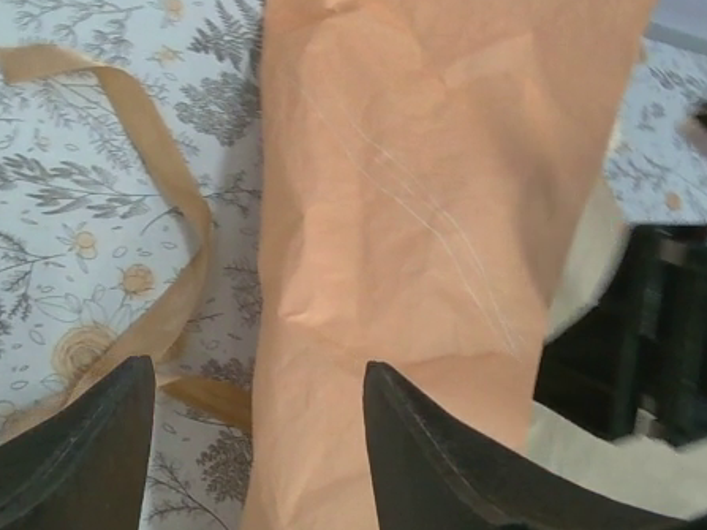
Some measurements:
What's the camera depth reading for the point at (429, 225)? Answer in a sentence.
Answer: It's about 355 mm away.
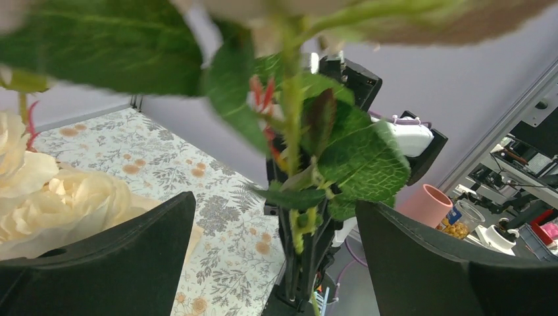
What's the camera depth reading for the point at (487, 134)? Answer in a sentence.
Answer: It's about 737 mm away.
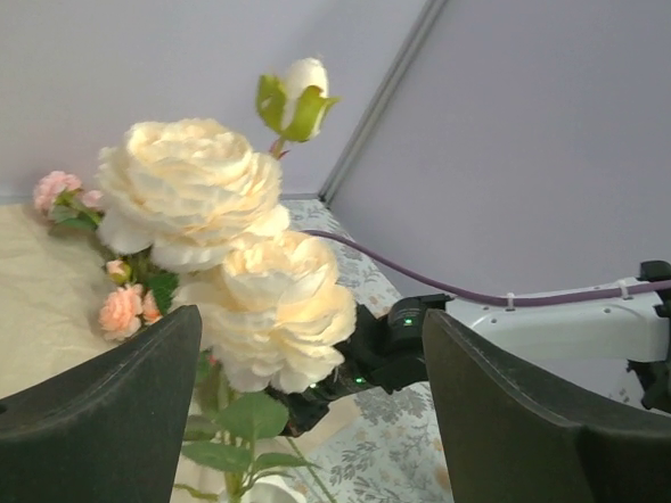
What's the camera depth reading for the point at (44, 151)? Answer in a sentence.
Answer: It's about 719 mm away.
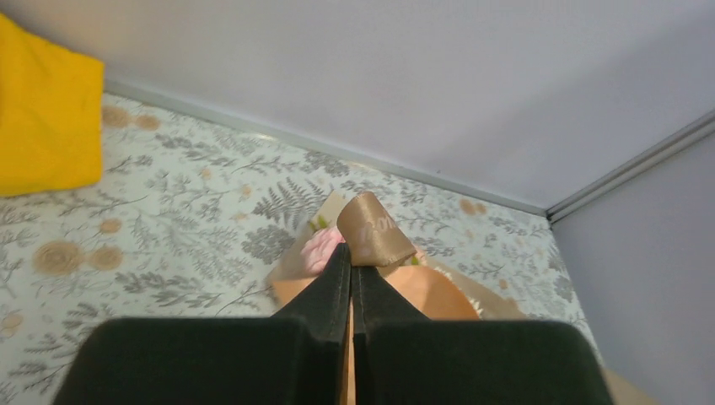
What's the camera depth reading for the point at (195, 213)? Answer in a sentence.
Answer: It's about 456 mm away.
